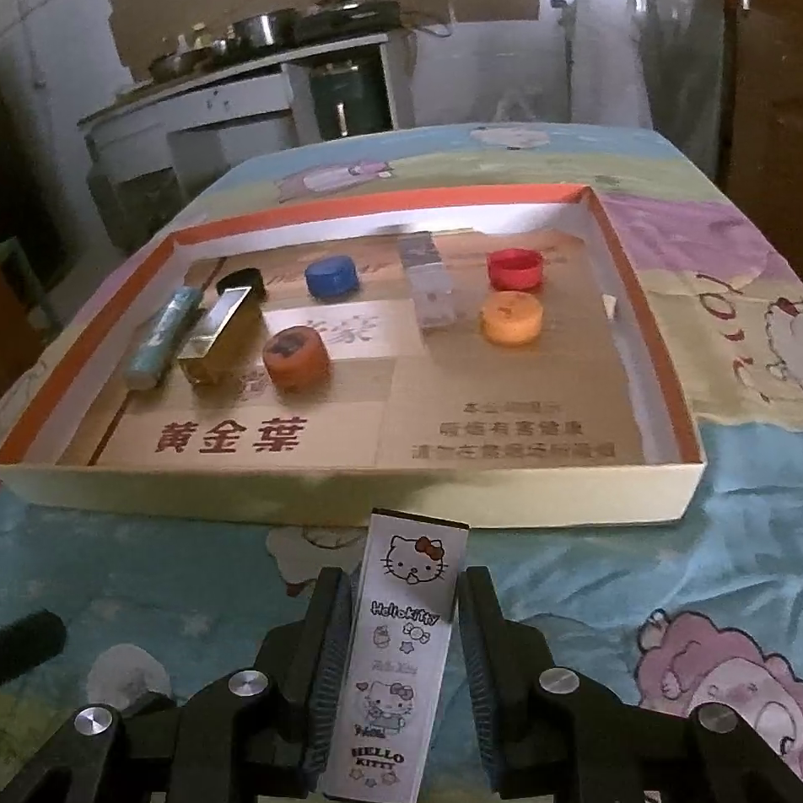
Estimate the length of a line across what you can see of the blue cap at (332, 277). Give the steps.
Actual size: about 3.0 cm
Edges: (306, 285), (356, 271)
Apparent size = sqrt((356 - 306)^2 + (285 - 271)^2) = 52 px
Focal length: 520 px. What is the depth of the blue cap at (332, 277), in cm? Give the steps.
Depth = focal length * actual size / apparent size = 520 * 3.0 / 52 = 30.0 cm
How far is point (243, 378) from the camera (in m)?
0.249
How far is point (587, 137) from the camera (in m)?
0.476
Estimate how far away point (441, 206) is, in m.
0.310
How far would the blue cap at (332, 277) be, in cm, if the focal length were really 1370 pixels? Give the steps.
Depth = focal length * actual size / apparent size = 1370 * 3.0 / 52 = 79.0 cm
